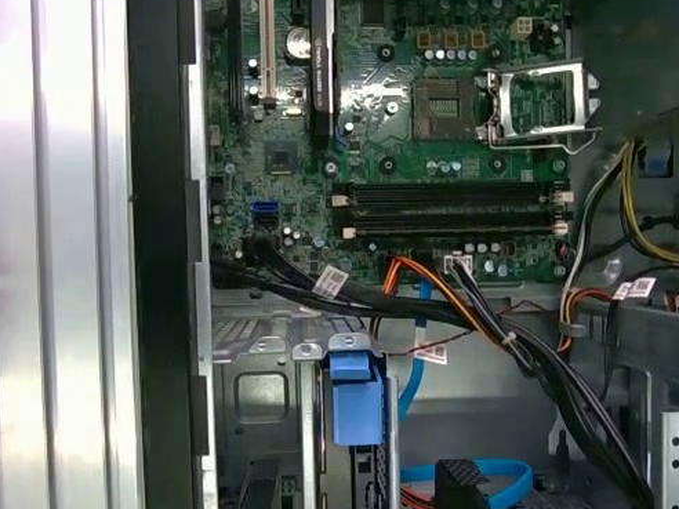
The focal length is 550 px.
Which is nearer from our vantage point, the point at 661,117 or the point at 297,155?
the point at 661,117

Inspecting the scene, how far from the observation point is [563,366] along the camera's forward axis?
31.4 cm

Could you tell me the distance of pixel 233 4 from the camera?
0.354 meters

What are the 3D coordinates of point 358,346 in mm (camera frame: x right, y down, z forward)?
(8, 38, 226)

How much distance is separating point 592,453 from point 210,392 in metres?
0.194

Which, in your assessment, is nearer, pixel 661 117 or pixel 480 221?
pixel 661 117

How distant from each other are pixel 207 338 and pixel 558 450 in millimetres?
242

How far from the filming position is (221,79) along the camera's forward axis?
360 mm

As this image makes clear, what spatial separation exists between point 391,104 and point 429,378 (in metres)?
0.192

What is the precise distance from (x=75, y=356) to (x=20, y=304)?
0.052m

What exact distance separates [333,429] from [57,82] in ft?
1.002

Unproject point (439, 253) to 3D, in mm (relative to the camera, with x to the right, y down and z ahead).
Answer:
(66, -1, 364)

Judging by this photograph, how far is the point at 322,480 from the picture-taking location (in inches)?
9.13

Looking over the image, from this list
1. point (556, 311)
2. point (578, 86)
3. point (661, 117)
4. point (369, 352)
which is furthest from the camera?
point (556, 311)

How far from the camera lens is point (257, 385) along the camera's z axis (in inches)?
14.82

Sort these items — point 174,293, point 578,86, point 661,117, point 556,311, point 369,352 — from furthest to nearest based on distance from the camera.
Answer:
point 556,311 → point 578,86 → point 661,117 → point 369,352 → point 174,293

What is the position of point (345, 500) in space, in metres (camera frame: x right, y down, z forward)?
(0.003, 0.106, 0.232)

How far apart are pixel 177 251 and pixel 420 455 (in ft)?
0.863

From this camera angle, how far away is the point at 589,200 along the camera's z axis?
0.377 metres

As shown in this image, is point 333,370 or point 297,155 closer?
point 333,370

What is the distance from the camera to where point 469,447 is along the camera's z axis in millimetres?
394

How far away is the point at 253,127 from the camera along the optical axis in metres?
0.362

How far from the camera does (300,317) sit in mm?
331
